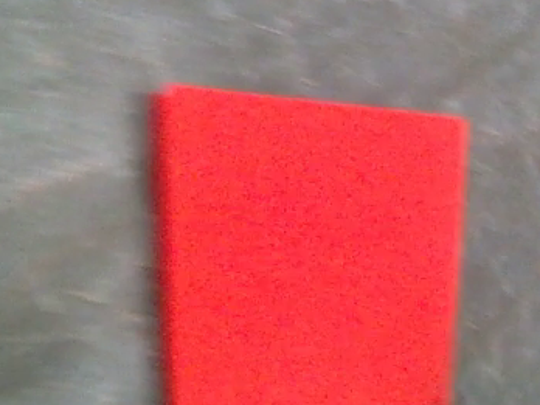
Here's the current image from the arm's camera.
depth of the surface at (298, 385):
0.14 m
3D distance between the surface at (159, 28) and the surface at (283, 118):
0.03 m
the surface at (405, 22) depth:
0.17 m
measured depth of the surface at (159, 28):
0.12 m
